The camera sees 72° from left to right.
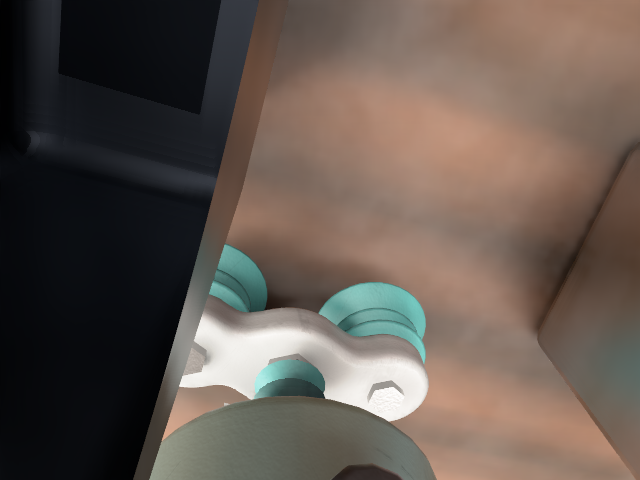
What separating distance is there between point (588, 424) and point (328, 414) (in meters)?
0.135

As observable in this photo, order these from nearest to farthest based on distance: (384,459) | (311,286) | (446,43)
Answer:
(384,459)
(446,43)
(311,286)

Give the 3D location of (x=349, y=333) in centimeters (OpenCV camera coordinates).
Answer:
(0.8, 2.4, 11.4)

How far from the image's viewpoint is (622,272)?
103 mm

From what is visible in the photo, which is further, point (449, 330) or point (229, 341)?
point (449, 330)

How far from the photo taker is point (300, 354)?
10.2 cm

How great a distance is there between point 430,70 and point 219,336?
0.248 ft

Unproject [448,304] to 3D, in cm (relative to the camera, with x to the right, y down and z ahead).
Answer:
(3.7, 1.9, 12.8)

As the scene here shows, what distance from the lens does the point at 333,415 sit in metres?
0.063

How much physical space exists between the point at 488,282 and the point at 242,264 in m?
0.069

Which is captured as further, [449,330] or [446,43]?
[449,330]

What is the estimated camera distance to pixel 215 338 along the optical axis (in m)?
0.099

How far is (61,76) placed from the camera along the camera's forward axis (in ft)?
0.210

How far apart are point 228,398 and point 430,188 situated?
3.55 inches

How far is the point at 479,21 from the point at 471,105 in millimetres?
17

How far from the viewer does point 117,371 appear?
3.8cm

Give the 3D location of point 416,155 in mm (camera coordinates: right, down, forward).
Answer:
(23, -20, 108)

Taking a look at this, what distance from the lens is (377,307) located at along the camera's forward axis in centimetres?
12.2

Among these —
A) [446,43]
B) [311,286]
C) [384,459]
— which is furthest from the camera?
[311,286]

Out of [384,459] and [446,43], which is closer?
[384,459]

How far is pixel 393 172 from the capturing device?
0.359 ft

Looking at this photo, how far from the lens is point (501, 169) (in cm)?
11.0
